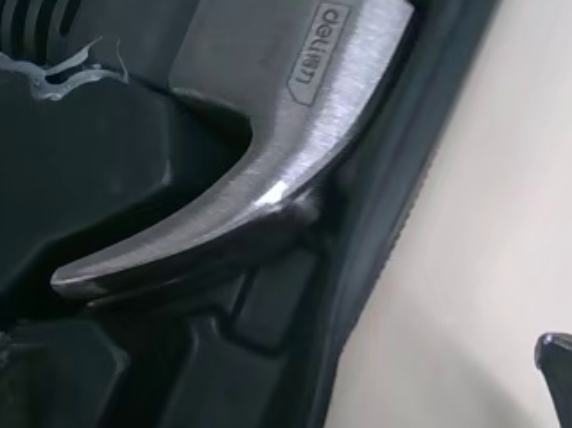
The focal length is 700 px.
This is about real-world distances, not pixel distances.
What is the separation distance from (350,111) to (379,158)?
0.036 ft

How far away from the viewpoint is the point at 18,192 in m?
0.123

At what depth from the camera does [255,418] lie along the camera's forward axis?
0.379 feet

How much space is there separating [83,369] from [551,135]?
9.6cm

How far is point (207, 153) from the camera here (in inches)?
4.96

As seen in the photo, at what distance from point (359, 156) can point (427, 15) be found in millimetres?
27

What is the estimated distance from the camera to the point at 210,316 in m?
0.122

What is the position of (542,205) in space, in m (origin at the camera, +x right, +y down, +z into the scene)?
(0.047, -0.001, 0.135)

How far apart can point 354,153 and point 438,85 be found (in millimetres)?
17

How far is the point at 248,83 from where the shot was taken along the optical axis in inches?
4.95

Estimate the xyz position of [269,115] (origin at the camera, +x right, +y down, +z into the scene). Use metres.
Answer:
(-0.003, -0.017, 0.123)

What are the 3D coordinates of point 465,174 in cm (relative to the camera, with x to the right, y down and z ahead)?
(3.4, -0.7, 13.9)

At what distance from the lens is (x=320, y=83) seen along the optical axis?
0.124 meters

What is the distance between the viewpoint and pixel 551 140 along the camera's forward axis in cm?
13.9

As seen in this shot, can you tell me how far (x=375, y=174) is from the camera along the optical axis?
0.372 feet

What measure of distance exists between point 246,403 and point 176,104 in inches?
2.09

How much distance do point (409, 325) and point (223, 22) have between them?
0.213 ft

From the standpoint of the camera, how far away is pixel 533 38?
147mm
